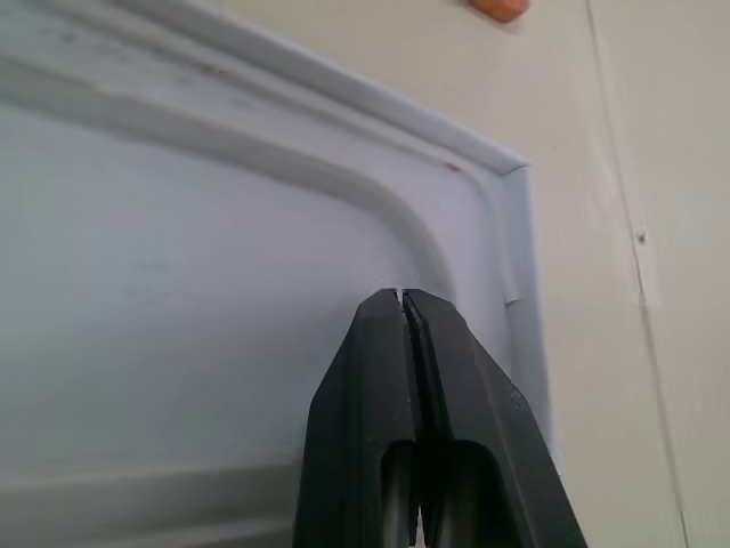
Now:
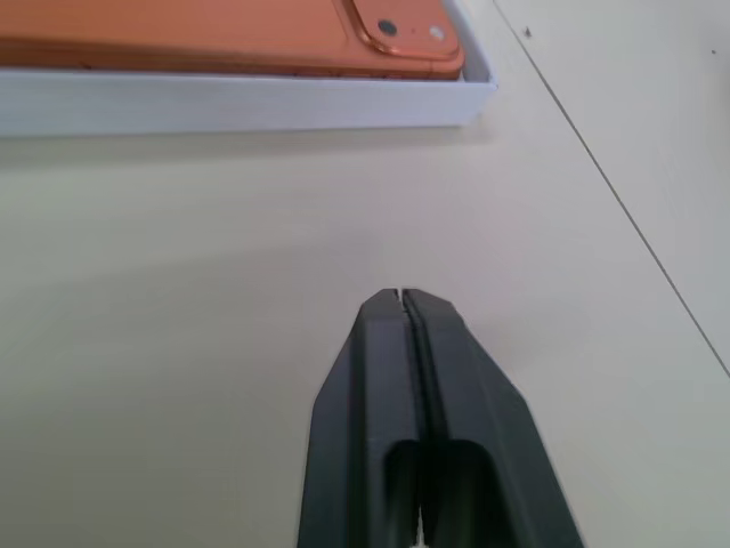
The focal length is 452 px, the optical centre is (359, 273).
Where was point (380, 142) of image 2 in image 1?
hidden
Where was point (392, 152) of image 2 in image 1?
hidden
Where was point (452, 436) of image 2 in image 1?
on the gripper
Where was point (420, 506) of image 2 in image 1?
on the gripper
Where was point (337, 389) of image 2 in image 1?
on the gripper
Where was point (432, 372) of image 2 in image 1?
on the gripper
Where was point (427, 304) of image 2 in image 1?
on the gripper
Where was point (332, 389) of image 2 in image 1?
on the gripper
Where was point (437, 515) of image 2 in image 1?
on the gripper
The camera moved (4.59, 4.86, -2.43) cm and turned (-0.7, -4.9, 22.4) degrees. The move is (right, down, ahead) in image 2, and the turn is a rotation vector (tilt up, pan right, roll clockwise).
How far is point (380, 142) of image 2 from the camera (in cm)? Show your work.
Match in image 1: hidden, so can't triangulate
Depth by eye ~ 15.8 cm
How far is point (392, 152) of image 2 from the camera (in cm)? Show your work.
Match in image 1: hidden, so can't triangulate
Depth by eye ~ 15.9 cm
